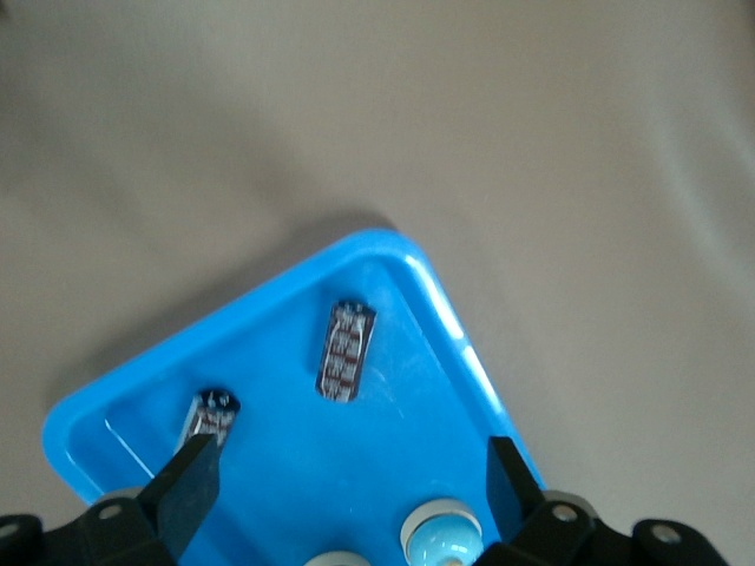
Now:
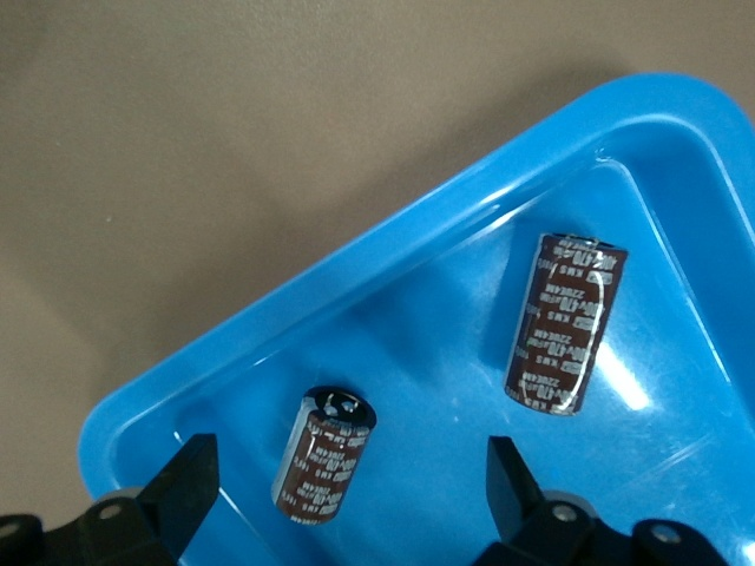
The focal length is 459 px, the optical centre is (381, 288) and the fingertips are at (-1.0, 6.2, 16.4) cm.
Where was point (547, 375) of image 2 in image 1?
[334, 379]
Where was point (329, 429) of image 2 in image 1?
[210, 414]
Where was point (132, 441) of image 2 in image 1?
[79, 427]
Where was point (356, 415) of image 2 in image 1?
[227, 404]
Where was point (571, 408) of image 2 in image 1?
[347, 397]
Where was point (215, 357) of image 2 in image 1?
[133, 375]
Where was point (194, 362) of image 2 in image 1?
[119, 378]
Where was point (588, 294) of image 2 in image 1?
[353, 337]
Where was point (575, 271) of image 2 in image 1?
[344, 326]
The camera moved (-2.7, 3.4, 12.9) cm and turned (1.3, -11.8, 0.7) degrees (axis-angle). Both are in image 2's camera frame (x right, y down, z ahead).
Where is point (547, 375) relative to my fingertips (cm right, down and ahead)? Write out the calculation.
In image 1: (334, 379)
Lens distortion: small
Corrected for the turn = (334, 379) rotated by (-1.3, 11.8, -0.7) degrees = (430, 390)
Shift in x = 430 - 547 = -117 px
Pixels from centre = 430 - 381 = 49 px
Depth = (focal length × move right - pixels from centre × move ahead) / shift = (459 × (-2.7) - 49 × 12.9) / (-117) = (-1239.3 - 632.1) / (-117) = -1871.4 / (-117) = 16.0 cm
Right of the camera = (x - centre x) × depth / focal length = (547 - 381) × 16.0 / 459 = 5.8 cm
Down from the camera = (y - centre y) × depth / focal length = (375 - 288) × 16.0 / 459 = 3.0 cm
Offset = (right, down, depth) - fingertips = (5.8, 3.0, 16.0) - (-1.0, 6.2, 16.4) = (6.8, -3.2, -0.4) cm
Between the fingers? no
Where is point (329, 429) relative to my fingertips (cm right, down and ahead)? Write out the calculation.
In image 1: (210, 414)
Lens distortion: small, but the parallax is too slight for a reliable depth
Estimated depth ≈ 16.4 cm
Right of the camera = (x - centre x) × depth / focal length = (329 - 381) × 16.4 / 459 = -1.9 cm
Down from the camera = (y - centre y) × depth / focal length = (429 - 288) × 16.4 / 459 = 5.0 cm
Offset = (right, down, depth) - fingertips = (-1.9, 5.0, 16.4) - (-1.0, 6.2, 16.4) = (-0.9, -1.2, 0.0) cm
Between the fingers? maybe
